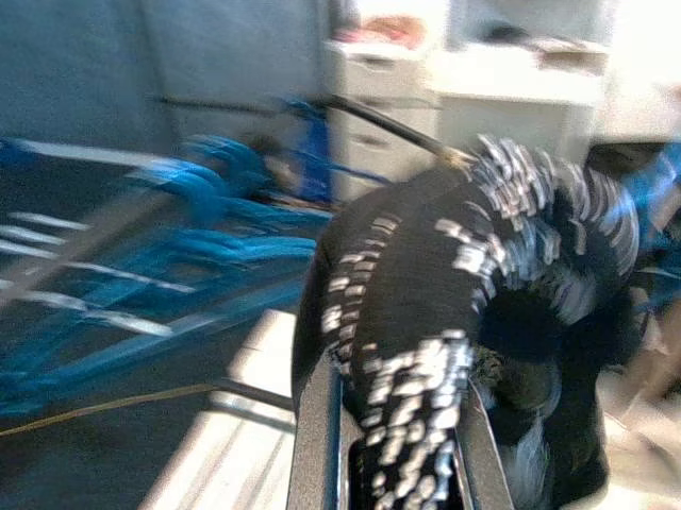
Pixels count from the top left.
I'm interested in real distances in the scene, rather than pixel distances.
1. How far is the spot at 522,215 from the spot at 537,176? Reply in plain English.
That's roughly 0.010 meters.
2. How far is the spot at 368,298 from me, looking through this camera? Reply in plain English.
0.076 meters from the camera.
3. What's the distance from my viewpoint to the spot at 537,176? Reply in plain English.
I'd estimate 0.089 meters.
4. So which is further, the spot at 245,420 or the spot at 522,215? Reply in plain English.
The spot at 245,420.
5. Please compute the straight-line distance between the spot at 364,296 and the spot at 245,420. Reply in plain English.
Approximately 1.046 meters.
